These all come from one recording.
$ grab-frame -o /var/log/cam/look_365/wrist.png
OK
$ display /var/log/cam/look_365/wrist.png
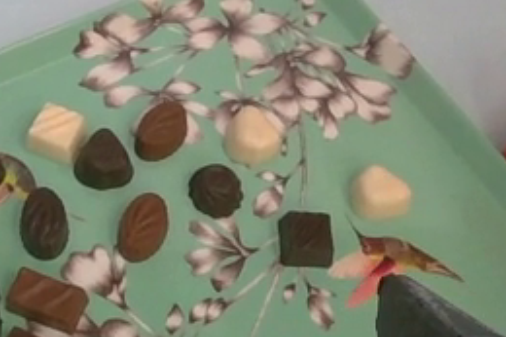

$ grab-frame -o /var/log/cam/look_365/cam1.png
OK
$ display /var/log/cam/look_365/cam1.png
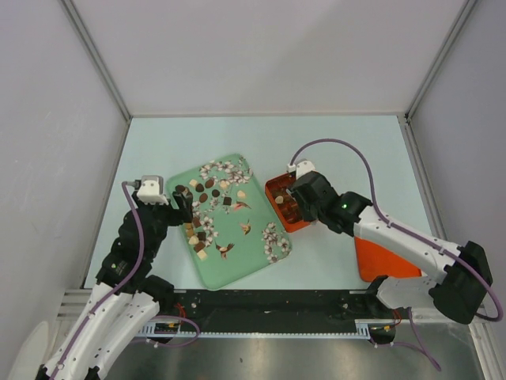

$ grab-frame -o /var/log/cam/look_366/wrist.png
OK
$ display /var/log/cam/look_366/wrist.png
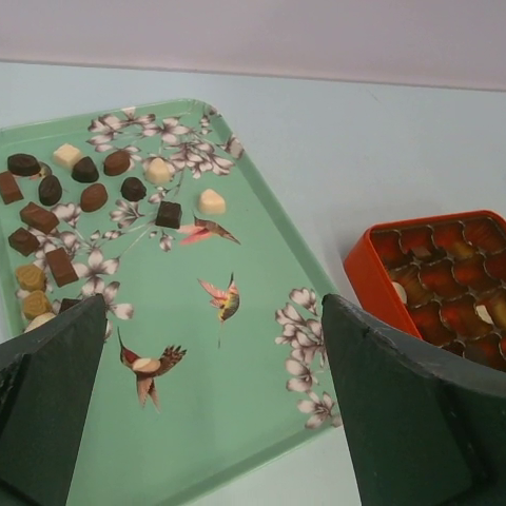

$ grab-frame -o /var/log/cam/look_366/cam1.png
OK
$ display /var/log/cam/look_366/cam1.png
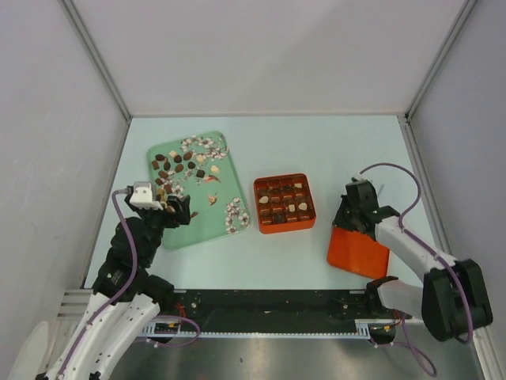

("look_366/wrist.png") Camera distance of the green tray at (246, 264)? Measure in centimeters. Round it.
44
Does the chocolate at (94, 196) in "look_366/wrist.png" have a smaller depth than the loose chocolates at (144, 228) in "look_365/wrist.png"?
No.
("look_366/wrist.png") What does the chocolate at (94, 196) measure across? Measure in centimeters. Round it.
3
